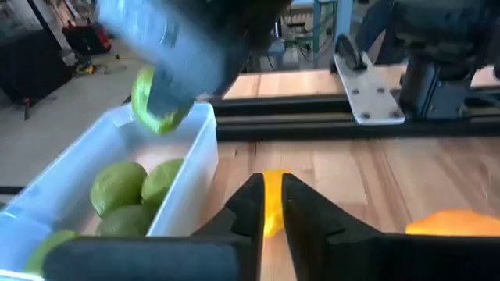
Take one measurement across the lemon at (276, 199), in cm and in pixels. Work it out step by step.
Real span: about 5.1 cm
Endpoints: (276, 169), (276, 233)
Span in pixels = 233 - 169 = 64 px
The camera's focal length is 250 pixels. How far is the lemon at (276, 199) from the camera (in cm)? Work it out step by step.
Depth = focal length * real span / span in pixels = 250 * 5.1 / 64 = 19.9 cm
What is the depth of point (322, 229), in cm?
6.1
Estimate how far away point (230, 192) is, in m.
0.253
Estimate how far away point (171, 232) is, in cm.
18.0
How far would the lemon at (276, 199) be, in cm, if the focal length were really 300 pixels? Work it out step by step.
Depth = focal length * real span / span in pixels = 300 * 5.1 / 64 = 23.9 cm
